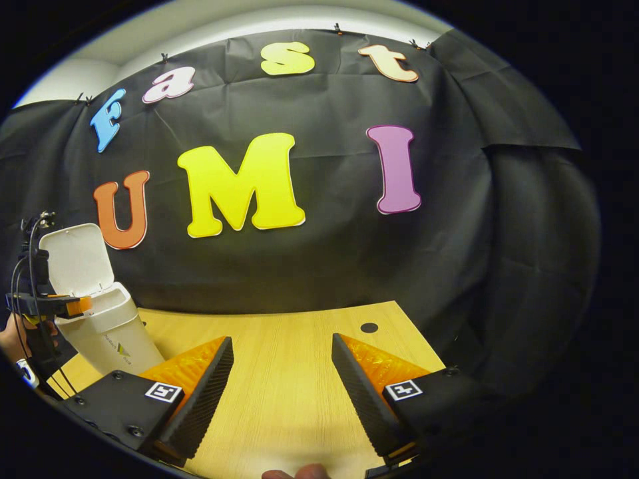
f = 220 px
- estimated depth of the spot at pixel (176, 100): 17.7 inches
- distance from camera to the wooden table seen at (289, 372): 16.8 inches
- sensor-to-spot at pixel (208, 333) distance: 21.8 inches
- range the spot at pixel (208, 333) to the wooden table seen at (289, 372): 12.4 inches
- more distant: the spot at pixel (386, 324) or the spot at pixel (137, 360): The spot at pixel (386, 324)
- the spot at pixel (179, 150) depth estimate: 19.7 inches
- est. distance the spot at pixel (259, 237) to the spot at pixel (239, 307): 11.7 inches
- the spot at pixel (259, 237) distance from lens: 23.3 inches
